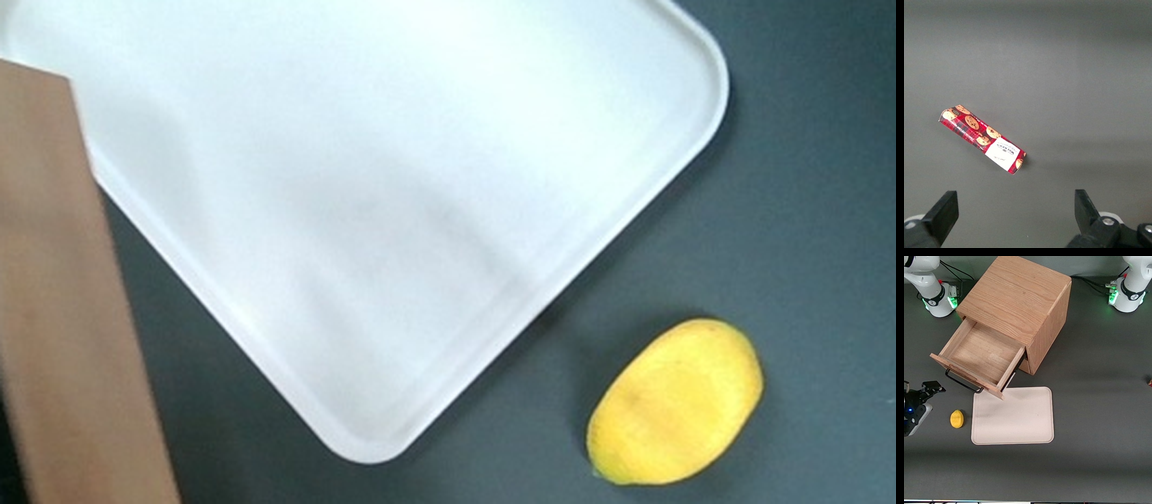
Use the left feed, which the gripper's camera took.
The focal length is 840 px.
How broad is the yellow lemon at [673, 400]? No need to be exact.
55 mm.
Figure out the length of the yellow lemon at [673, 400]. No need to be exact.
86 mm.
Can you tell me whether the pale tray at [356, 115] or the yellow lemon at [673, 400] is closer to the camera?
The yellow lemon.
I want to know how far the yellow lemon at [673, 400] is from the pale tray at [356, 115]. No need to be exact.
214 mm.
